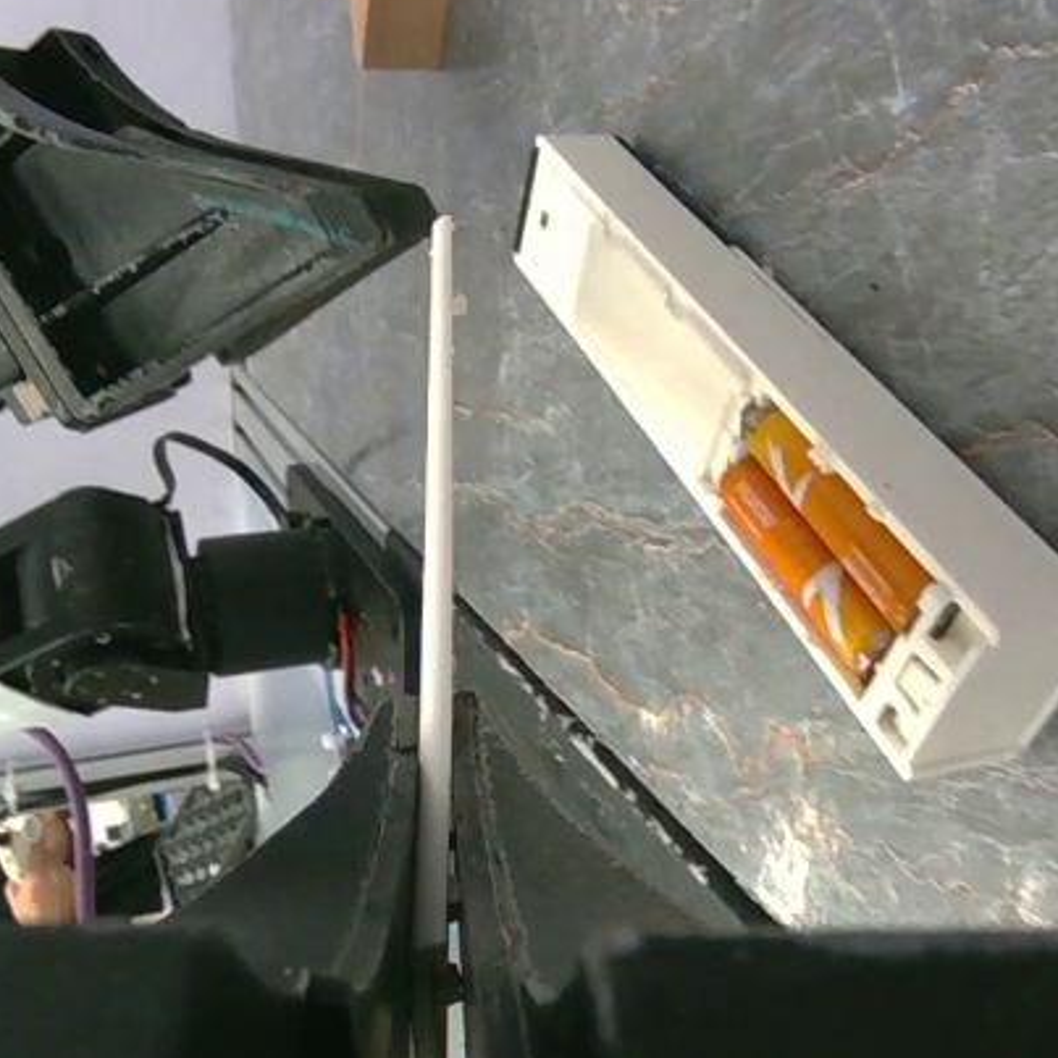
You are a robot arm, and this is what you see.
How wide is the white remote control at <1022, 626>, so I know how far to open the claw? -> roughly 34 mm
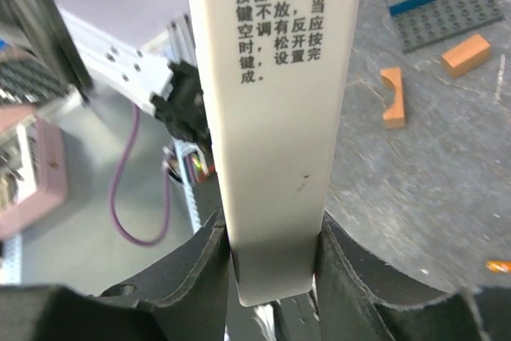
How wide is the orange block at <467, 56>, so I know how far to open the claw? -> roughly 36 mm
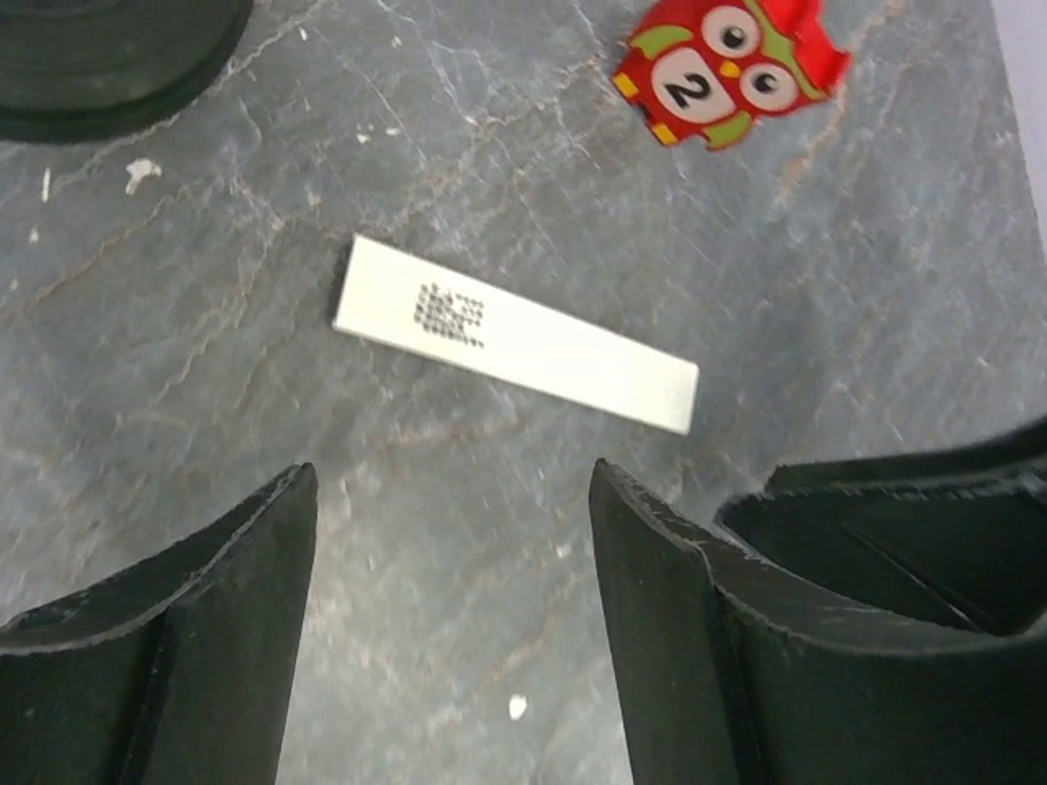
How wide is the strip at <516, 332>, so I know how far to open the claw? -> roughly 29 mm
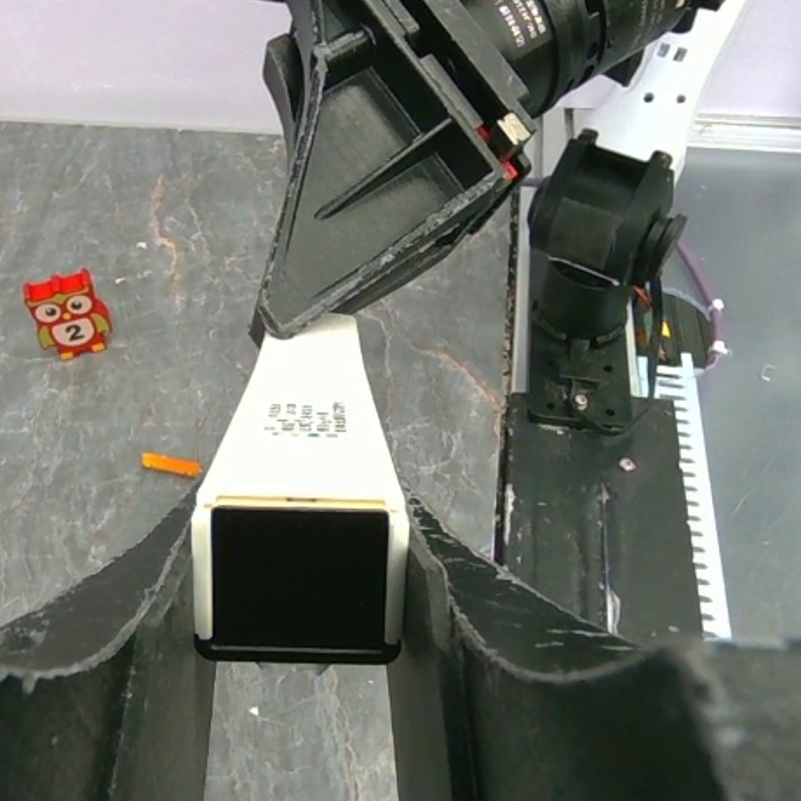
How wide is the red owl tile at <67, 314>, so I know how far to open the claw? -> roughly 52 mm
